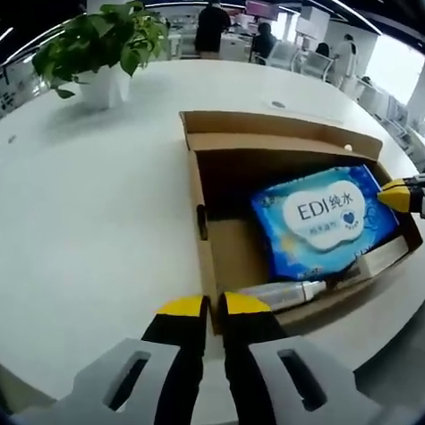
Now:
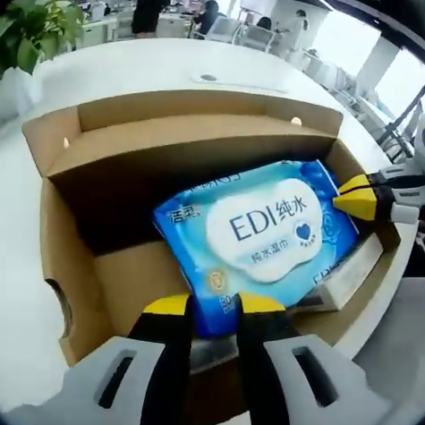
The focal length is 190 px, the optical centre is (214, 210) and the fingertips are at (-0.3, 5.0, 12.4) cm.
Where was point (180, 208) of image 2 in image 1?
[266, 198]
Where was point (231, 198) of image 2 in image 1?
[299, 192]
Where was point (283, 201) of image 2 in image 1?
[334, 196]
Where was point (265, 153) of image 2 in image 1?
[324, 163]
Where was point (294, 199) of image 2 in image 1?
[343, 195]
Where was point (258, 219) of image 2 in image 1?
[316, 207]
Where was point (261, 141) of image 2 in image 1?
[322, 156]
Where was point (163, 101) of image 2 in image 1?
[250, 120]
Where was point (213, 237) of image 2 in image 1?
[286, 216]
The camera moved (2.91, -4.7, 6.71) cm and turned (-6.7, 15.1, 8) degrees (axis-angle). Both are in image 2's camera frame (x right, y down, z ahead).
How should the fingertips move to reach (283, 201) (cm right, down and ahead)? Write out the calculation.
Same point in image 1: (334, 196)
Lens distortion: too large to triangulate
Depth ~ 15.0 cm
Right of the camera ~ 5.7 cm
Down from the camera ~ -0.7 cm
From the fingertips = (right, down, depth) - fingertips = (5.7, -0.7, 15.0) - (-0.3, 5.0, 12.4) = (6.0, -5.7, 2.6) cm
Would closing now pinch that exact spot? no
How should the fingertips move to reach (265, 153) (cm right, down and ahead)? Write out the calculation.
Same point in image 1: (324, 163)
Lens distortion: too large to triangulate
Depth ~ 15.9 cm
Right of the camera ~ 4.5 cm
Down from the camera ~ -5.1 cm
From the fingertips = (right, down, depth) - fingertips = (4.5, -5.1, 15.9) - (-0.3, 5.0, 12.4) = (4.8, -10.1, 3.5) cm
Would closing now pinch that exact spot? no
